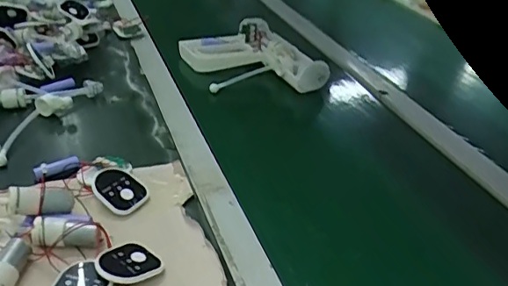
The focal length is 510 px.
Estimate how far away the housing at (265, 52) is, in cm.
86.1
